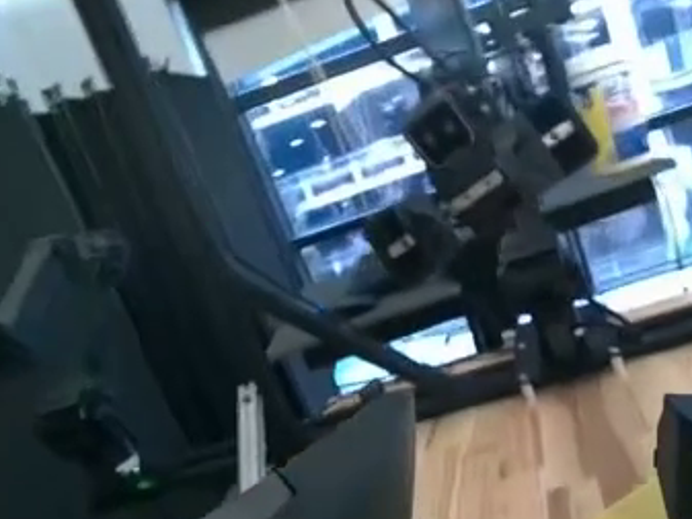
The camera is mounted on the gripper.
Q: Can you tell me which is farther away, the point at (651, 3) or the point at (216, 257)?
A: Comparing the point at (216, 257) and the point at (651, 3), the more distant object is the point at (651, 3).
Q: need distance the point at (150, 111) to the point at (407, 454)
(in inches)
A: The vector from the point at (150, 111) to the point at (407, 454) has a length of 30.4 inches.
Q: Compare the depth of the point at (536, 478) and the point at (150, 111); which is closer to the camera?
A: In the comparison between the point at (536, 478) and the point at (150, 111), the closer to the camera is the point at (536, 478).
Q: Determine whether the point at (670, 99) or the point at (329, 415) is closer to the camera.
A: Between the point at (670, 99) and the point at (329, 415), the lens is nearest to the point at (329, 415).
Q: how far away is the point at (407, 454) from the camera in this shot
(in inches)
A: In this image, the depth of the point at (407, 454) is roughly 3.7 inches.
Q: Please estimate how far the point at (216, 257) lies from the point at (670, 99). (in inches)
A: A string stretched from the point at (216, 257) to the point at (670, 99) would measure 108.3 inches.
Q: Estimate the distance that separates the point at (536, 478) and the point at (329, 415). (in inches)
A: The point at (536, 478) and the point at (329, 415) are 15.6 inches apart.
